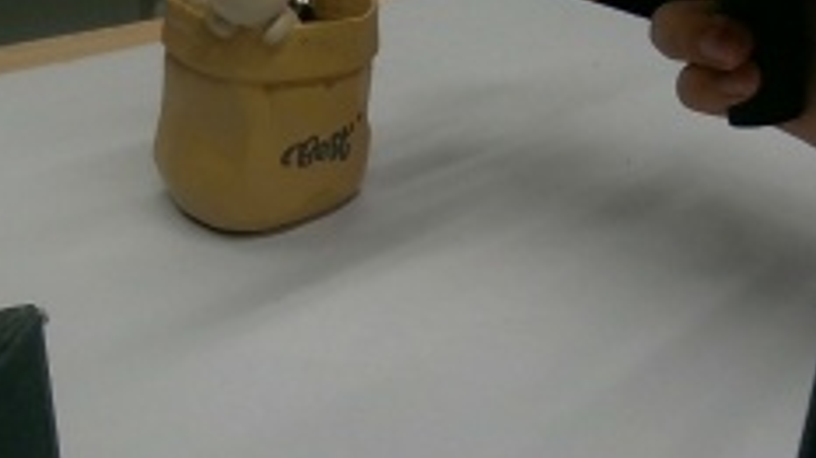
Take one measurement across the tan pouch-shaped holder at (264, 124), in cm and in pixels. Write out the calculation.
Real span ≈ 7.4 cm
Edge pixels: (162, 104), (365, 104)
Apparent span = 365 − 162 = 203 px
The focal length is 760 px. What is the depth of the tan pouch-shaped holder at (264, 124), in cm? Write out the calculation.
Depth = focal length × real span / apparent span = 760 × 7.4 / 203 = 27.7 cm
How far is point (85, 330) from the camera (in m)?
0.237
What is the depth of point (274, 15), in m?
0.239
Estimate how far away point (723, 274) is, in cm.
28.9
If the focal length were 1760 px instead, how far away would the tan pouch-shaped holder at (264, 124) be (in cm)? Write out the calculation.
Depth = focal length × real span / apparent span = 1760 × 7.4 / 203 = 64.2 cm
